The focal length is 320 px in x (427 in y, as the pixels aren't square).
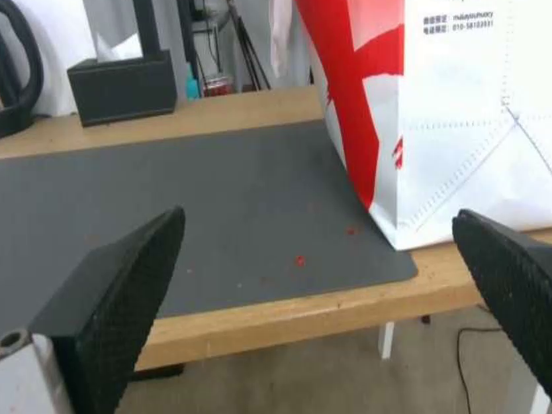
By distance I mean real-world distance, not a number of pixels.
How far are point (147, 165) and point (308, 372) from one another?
0.908m

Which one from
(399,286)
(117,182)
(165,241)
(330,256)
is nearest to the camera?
(165,241)

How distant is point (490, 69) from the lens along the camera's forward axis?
26.5cm

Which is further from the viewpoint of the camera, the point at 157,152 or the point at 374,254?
the point at 157,152

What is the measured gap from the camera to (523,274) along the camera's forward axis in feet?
0.276

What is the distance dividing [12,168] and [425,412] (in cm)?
124.3

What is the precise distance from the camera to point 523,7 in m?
0.251

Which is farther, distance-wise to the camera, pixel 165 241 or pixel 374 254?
pixel 374 254

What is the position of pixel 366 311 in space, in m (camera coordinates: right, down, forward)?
(0.080, 0.070, 0.277)

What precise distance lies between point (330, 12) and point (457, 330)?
1.361 meters

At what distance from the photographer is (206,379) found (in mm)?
1186

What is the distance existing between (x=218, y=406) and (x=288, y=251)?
92.6 cm

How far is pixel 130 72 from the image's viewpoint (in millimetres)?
727

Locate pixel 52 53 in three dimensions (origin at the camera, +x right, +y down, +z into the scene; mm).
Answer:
(-540, -279, 802)

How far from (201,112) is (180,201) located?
14.26 inches

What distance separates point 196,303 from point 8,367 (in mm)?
234

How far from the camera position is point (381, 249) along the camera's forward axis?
1.062 ft

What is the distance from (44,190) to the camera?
0.492 meters

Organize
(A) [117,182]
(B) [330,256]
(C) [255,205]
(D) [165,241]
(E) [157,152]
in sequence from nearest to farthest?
(D) [165,241], (B) [330,256], (C) [255,205], (A) [117,182], (E) [157,152]

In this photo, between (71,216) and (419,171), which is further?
(71,216)

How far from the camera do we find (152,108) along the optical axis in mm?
762

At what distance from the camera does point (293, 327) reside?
0.277 meters

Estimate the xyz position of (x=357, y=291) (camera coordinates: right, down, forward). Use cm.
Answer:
(7.3, 5.8, 28.5)
